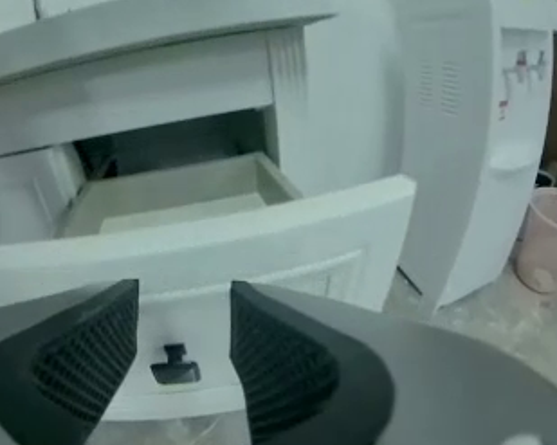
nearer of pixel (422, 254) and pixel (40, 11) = pixel (40, 11)
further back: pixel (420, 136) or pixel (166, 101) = pixel (420, 136)
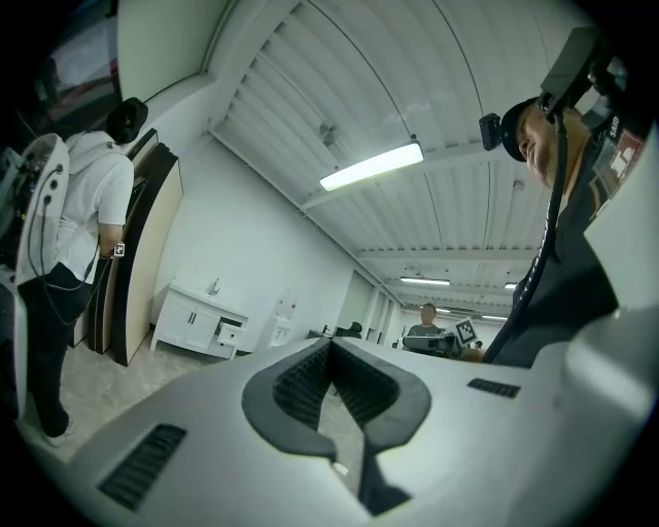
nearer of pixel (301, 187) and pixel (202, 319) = pixel (202, 319)
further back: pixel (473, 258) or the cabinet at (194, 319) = pixel (473, 258)
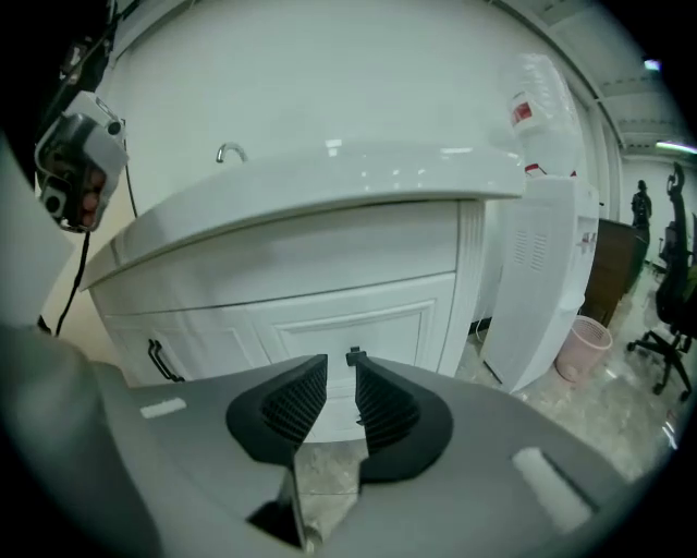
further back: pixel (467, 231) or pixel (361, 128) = pixel (361, 128)
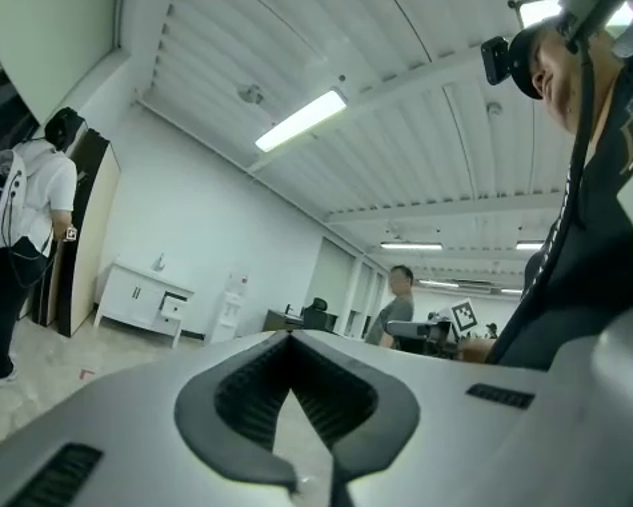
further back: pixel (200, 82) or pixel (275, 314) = pixel (275, 314)
